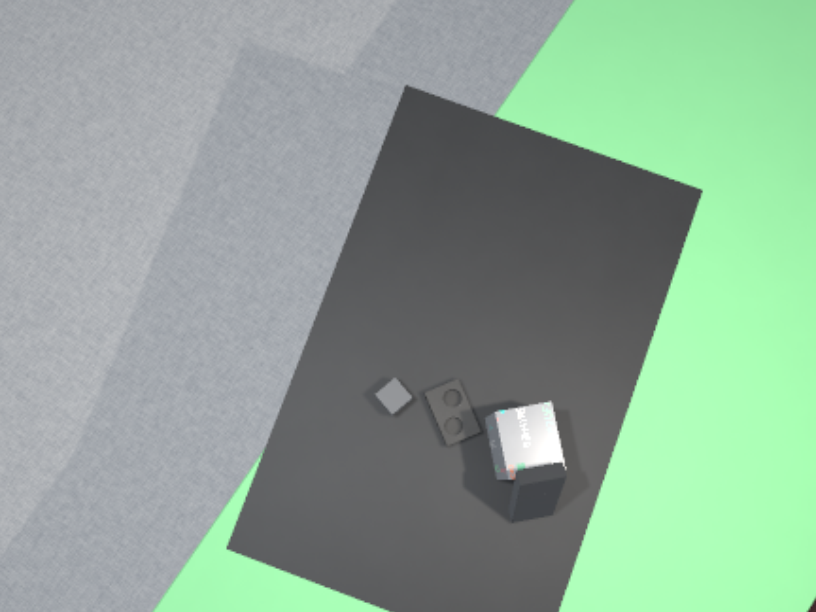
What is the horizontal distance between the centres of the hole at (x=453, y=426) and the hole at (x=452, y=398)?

About 3.4 centimeters

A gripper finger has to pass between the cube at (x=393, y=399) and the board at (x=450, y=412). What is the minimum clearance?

About 1.6 centimeters

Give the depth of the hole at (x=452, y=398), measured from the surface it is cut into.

About 1.1 centimeters

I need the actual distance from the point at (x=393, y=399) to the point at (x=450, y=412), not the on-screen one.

About 7.2 centimeters

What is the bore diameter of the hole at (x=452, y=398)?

About 2.3 centimeters

